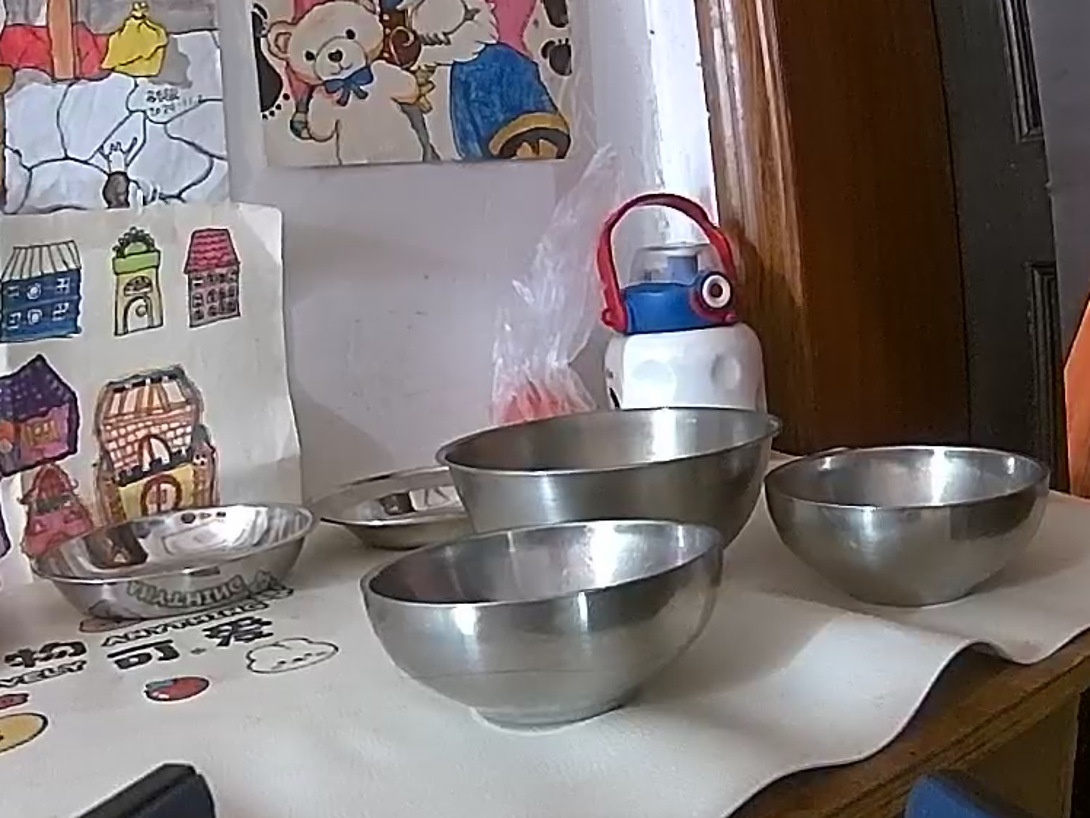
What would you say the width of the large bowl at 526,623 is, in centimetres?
11.1
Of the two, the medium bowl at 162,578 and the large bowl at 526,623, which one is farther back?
medium bowl
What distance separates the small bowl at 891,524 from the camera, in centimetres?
41.3
